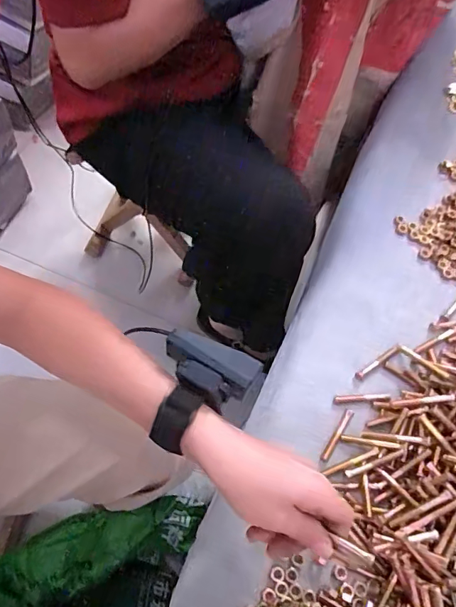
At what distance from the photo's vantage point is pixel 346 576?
383mm

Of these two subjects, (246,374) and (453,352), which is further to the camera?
(453,352)

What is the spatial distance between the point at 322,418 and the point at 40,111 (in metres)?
1.02

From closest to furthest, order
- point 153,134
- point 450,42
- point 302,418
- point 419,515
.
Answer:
point 419,515
point 302,418
point 153,134
point 450,42

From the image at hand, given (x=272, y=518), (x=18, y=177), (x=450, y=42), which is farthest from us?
(x=18, y=177)

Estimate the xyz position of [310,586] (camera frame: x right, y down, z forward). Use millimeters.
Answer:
(70, 247, 373)

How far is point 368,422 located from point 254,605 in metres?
0.20

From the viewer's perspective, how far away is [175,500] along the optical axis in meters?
0.55

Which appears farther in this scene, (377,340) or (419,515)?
(377,340)

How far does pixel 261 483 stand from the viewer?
297 mm

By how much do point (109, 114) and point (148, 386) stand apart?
1.535 ft

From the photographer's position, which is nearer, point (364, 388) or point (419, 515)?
point (419, 515)

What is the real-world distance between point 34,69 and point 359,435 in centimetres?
104.9

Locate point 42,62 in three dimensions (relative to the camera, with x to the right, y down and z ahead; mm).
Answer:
(-424, -533, 1029)

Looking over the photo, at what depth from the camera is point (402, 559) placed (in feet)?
1.22

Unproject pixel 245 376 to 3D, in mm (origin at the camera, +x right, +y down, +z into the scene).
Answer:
(10, 54, 321)

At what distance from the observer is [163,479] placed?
0.41 metres

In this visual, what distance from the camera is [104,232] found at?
3.293 ft

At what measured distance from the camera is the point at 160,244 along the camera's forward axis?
40.13 inches

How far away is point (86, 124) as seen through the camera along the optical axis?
670 mm

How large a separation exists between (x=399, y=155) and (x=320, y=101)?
0.12m

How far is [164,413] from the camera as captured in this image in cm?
30.3

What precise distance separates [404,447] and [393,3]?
56.8 centimetres
